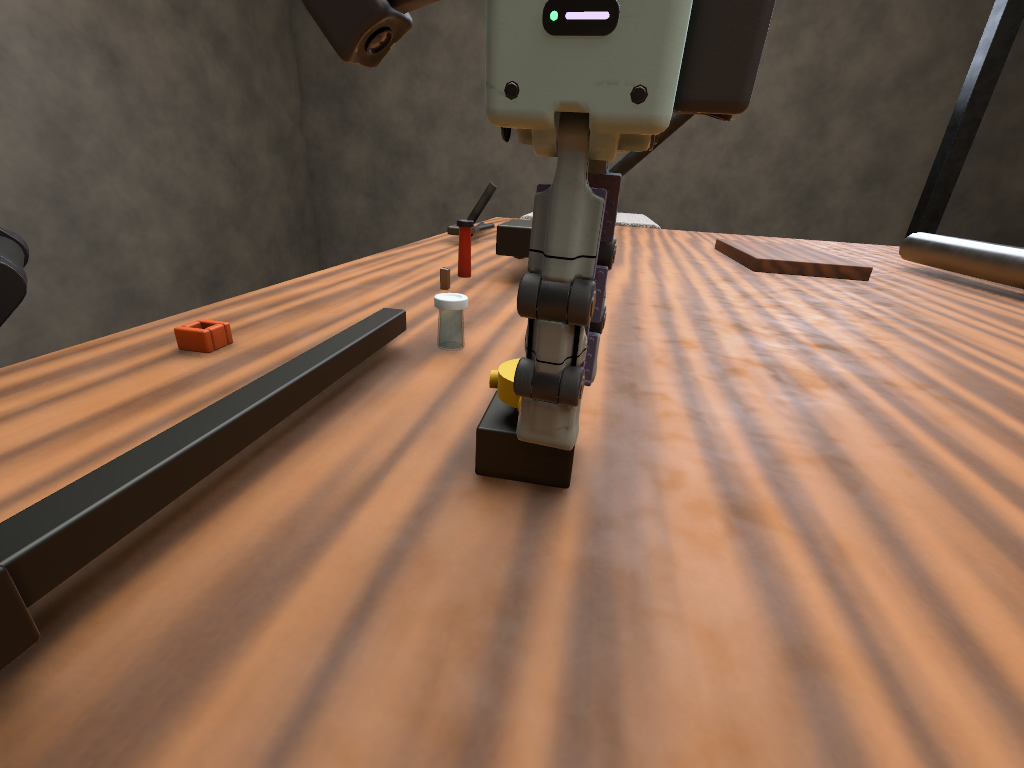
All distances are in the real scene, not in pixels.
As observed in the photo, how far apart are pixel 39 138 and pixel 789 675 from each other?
3054 mm

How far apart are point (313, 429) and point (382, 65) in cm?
404.1

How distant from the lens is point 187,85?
2.663 meters

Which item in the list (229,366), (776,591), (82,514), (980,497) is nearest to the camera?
(82,514)

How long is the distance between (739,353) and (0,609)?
20.23 inches

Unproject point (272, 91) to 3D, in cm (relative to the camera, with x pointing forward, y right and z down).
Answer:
(332.8, -172.0, -210.1)

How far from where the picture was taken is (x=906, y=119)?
3010mm

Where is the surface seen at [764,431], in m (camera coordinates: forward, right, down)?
(0.319, 0.174, 0.033)

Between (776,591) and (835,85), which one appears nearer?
(776,591)

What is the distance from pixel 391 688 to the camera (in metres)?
0.146

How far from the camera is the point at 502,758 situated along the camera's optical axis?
13.0 cm

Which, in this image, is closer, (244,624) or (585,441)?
(244,624)

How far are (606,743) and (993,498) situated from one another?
27.6 centimetres

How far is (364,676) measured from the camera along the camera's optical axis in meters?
0.149

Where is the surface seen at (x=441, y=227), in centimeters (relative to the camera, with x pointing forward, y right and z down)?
(382.3, -58.2, -129.1)

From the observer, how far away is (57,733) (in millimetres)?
130

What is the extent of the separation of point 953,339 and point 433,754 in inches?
28.61

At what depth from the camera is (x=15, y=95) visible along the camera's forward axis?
1.906 meters

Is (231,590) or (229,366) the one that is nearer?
(231,590)

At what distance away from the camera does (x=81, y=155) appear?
85.50 inches

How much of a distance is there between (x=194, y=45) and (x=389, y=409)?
11.606ft

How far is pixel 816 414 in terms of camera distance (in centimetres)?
34.8

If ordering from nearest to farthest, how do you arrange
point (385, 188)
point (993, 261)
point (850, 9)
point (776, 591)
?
point (776, 591) < point (993, 261) < point (850, 9) < point (385, 188)
